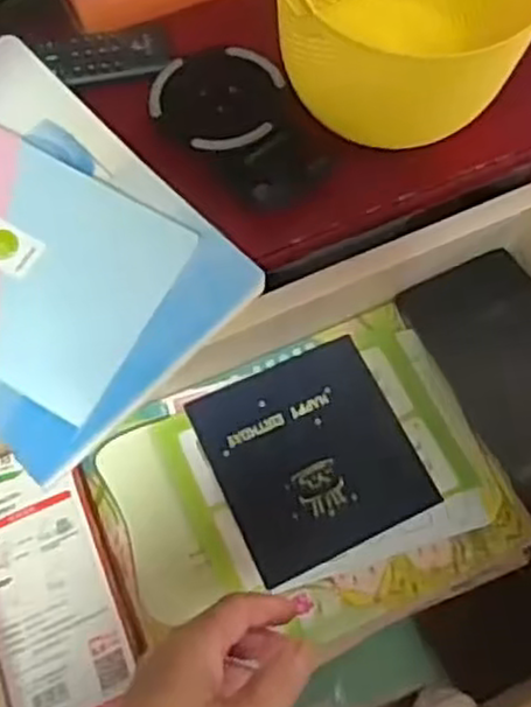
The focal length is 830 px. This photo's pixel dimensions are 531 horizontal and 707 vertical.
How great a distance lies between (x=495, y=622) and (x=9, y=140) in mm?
575

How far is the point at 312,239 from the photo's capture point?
549mm

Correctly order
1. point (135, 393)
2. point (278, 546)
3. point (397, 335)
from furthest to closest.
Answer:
1. point (397, 335)
2. point (278, 546)
3. point (135, 393)

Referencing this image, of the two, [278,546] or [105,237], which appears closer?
[105,237]

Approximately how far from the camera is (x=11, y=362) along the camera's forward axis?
19.63 inches

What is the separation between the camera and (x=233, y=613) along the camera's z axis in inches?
16.01

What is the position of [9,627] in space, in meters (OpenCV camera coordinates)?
(-0.169, 0.178, 0.570)

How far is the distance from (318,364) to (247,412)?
0.228ft

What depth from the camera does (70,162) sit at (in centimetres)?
54.1

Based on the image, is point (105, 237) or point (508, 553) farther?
point (508, 553)

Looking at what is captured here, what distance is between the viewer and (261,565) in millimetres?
624

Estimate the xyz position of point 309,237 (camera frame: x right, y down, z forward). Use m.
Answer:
(0.029, -0.078, 0.548)

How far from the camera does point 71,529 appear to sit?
1.927ft

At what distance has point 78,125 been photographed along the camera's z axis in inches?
21.57

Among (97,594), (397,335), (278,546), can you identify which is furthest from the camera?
(397,335)

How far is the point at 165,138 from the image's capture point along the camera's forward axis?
54.5cm

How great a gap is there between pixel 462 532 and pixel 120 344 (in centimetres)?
30.4

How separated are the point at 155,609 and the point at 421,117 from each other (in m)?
0.385

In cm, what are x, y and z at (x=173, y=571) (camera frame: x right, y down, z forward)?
(-6.7, 15.3, 61.7)

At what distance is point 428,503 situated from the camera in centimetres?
65.1

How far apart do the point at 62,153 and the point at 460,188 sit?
0.915ft

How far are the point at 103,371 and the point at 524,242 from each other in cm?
35.9

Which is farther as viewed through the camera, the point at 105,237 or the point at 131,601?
the point at 131,601
